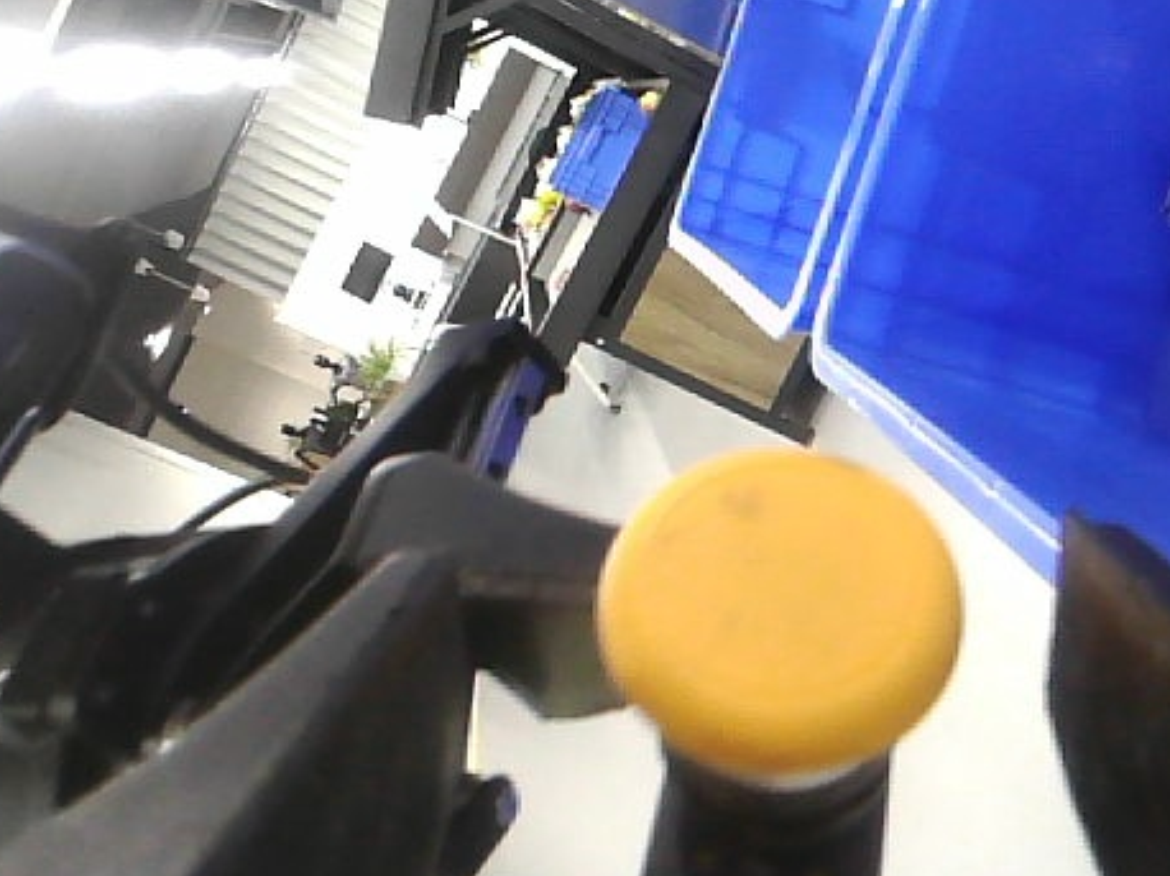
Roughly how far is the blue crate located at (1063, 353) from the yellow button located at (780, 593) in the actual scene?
470 mm
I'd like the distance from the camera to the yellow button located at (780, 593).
130 mm
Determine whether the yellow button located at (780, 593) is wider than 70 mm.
no
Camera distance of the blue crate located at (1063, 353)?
576 mm
